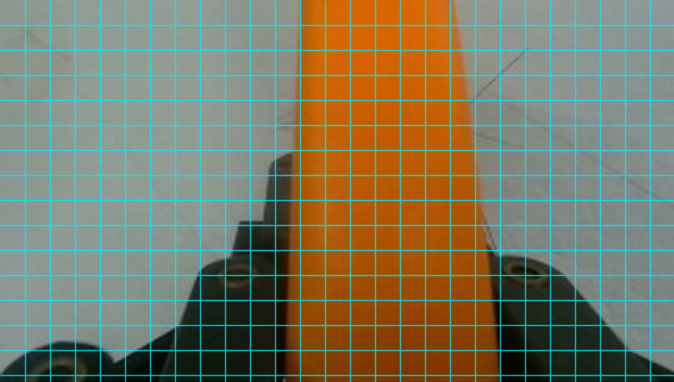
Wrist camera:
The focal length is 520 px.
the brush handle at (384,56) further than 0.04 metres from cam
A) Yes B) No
A)
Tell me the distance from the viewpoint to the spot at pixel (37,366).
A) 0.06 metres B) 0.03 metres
A)
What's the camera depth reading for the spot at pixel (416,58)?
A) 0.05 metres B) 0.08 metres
B)
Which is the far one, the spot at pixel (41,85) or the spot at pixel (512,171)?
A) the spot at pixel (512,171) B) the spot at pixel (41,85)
B)
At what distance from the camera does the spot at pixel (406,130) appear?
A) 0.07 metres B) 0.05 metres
A)
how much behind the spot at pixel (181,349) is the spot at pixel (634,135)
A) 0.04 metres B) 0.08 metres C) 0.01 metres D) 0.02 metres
B)
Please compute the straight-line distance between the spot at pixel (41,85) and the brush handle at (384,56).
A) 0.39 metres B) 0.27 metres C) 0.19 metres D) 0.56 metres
C)
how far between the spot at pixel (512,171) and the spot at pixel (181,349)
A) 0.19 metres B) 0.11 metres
B)
